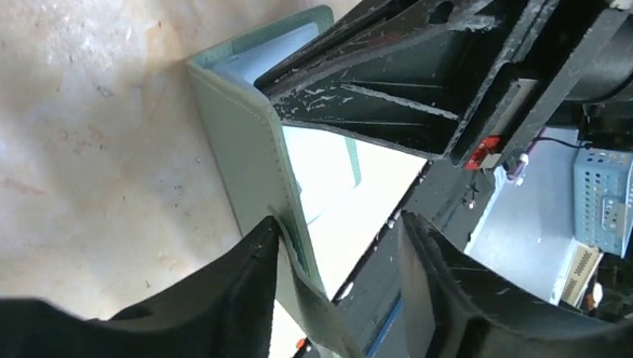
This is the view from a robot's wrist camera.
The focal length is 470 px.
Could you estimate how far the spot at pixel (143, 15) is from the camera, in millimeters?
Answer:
Somewhere near 164 millimeters.
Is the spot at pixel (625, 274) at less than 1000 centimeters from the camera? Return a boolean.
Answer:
true
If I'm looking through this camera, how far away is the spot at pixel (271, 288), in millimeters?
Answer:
Around 121 millimeters.
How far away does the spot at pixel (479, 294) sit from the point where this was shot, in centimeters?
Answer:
Somewhere near 8.8 centimeters.
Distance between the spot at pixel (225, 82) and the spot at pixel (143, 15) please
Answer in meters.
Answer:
Looks like 0.040 meters.
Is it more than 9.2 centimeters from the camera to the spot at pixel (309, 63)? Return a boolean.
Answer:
true
